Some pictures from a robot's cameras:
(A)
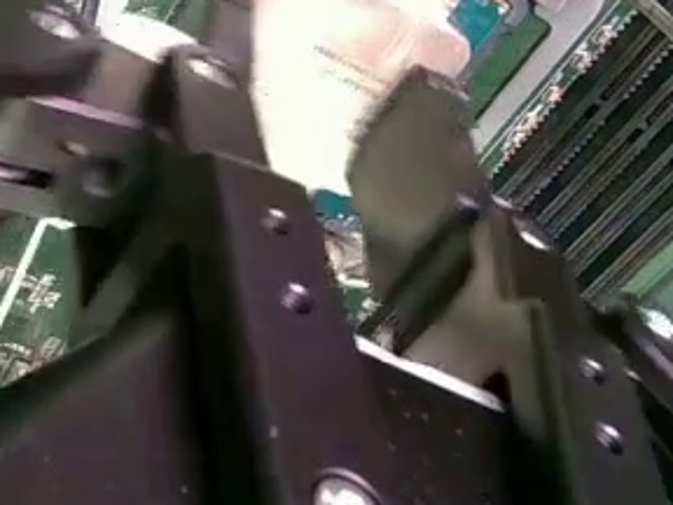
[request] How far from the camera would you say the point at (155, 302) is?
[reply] 84 millimetres
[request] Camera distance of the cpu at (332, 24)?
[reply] 150 millimetres
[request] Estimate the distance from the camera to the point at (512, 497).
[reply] 85 millimetres
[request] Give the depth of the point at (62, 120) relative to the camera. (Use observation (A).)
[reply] 100 millimetres
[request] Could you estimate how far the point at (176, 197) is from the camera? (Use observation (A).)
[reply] 92 millimetres
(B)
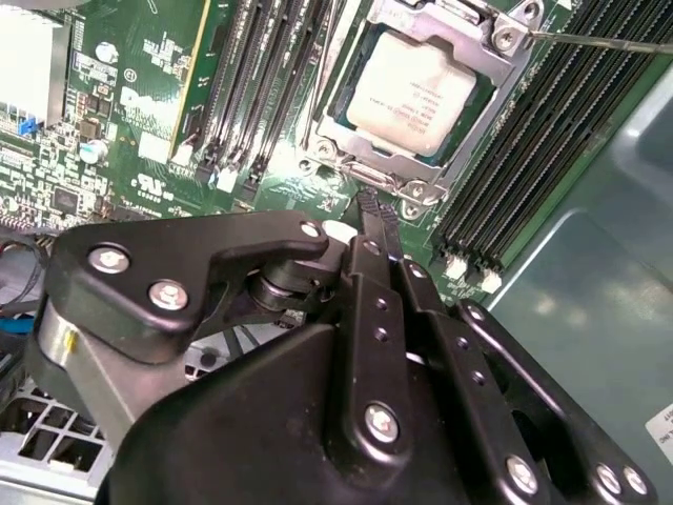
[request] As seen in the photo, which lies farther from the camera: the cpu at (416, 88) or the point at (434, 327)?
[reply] the cpu at (416, 88)
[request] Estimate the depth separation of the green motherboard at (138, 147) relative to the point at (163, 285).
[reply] 119 millimetres
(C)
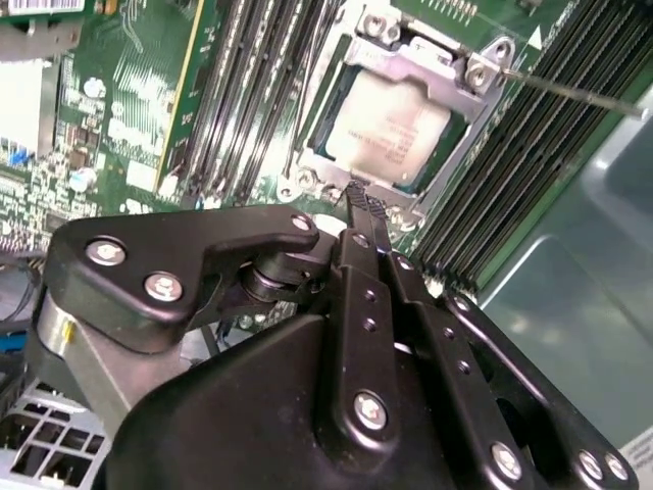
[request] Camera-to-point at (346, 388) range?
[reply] 64 millimetres
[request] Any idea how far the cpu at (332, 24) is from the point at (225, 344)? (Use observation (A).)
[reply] 89 millimetres
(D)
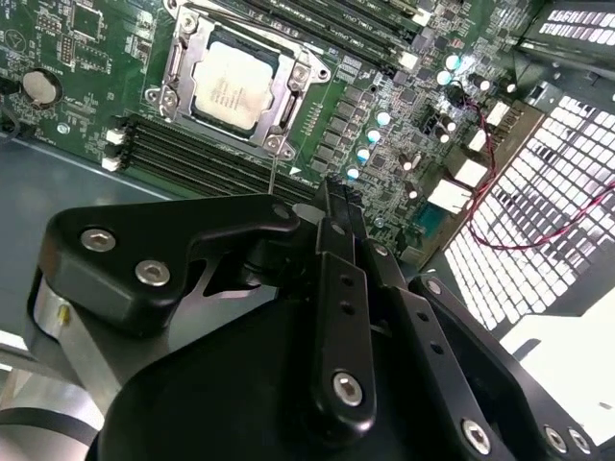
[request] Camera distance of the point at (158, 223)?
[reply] 86 millimetres
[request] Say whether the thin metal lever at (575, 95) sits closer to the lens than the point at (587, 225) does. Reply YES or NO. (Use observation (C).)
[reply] YES
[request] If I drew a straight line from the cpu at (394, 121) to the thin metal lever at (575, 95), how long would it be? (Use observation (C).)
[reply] 67 millimetres
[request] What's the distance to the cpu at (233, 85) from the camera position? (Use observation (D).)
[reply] 229 millimetres
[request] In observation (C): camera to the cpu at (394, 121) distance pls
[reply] 168 millimetres
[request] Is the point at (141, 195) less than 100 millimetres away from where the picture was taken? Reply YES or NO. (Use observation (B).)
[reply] NO
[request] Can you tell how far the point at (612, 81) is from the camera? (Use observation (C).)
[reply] 162 millimetres
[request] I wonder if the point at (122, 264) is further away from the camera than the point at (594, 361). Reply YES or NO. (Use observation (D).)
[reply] NO
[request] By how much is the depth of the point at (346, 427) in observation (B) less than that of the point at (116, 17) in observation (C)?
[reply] 97 millimetres
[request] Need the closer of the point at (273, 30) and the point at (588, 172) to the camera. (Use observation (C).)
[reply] the point at (273, 30)
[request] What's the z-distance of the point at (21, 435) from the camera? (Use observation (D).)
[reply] 286 millimetres
